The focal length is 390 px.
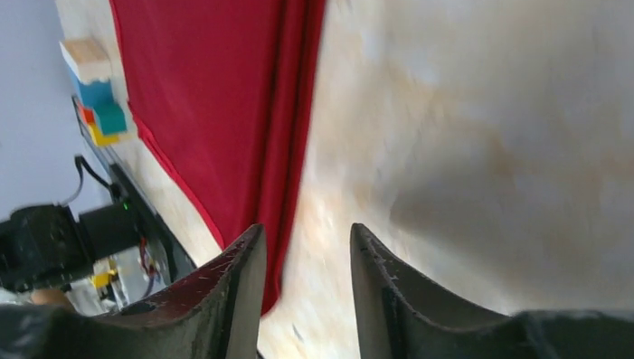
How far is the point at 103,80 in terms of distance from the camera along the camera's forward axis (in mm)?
408

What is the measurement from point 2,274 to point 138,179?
0.16 m

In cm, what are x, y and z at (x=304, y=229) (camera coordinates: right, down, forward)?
(-0.6, 2.5, 20.0)

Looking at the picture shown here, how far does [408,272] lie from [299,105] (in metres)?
0.10

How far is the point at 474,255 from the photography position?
0.12 meters

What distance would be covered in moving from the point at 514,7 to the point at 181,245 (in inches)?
15.26

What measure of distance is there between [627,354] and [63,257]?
0.49 metres

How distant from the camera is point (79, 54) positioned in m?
0.40

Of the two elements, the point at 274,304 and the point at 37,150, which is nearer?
the point at 274,304

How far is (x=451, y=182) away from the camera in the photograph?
0.396 feet

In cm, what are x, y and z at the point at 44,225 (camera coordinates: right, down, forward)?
(-29.1, 4.9, 41.5)

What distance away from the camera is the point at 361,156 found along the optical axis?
0.15 meters

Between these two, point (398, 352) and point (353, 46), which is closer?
point (398, 352)

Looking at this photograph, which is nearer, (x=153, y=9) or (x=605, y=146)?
(x=605, y=146)

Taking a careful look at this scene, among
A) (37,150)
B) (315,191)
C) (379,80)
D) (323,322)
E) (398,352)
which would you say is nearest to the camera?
(398,352)

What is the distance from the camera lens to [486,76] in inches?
4.01

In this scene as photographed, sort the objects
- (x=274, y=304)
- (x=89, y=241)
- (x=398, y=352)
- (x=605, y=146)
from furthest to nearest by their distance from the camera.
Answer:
(x=89, y=241) > (x=274, y=304) > (x=605, y=146) > (x=398, y=352)

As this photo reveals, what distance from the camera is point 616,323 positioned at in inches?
1.30

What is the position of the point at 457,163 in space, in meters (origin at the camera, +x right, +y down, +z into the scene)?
(0.042, -0.005, 0.117)

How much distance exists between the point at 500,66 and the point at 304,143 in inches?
3.68

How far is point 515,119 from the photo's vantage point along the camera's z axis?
0.10m

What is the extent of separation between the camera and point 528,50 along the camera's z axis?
9.2cm

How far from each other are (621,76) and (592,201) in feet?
0.10
